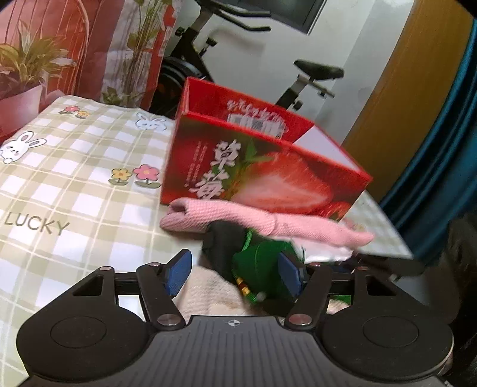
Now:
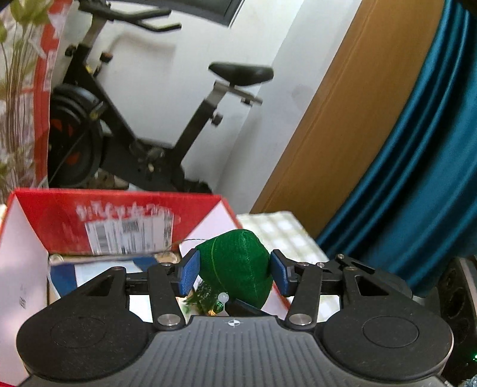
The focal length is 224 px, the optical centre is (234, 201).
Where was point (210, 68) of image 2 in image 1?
[295, 63]
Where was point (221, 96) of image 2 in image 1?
[303, 86]
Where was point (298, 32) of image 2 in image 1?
[364, 43]
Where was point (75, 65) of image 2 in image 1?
[183, 44]
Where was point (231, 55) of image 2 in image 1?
[310, 57]
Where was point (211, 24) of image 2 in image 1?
[294, 30]
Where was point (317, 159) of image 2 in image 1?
[375, 137]
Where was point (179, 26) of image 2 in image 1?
[268, 28]
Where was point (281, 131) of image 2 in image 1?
[348, 119]
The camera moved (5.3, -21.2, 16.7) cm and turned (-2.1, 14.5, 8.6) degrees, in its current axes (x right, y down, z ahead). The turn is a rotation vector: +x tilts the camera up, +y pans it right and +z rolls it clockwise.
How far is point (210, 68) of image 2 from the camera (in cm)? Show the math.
In image 1: (295, 63)
Lens distortion: too large to triangulate
Estimated depth ≈ 73.3 cm
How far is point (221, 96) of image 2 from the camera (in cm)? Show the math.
In image 1: (303, 86)
Lens distortion: too large to triangulate
Estimated depth ≈ 79.7 cm
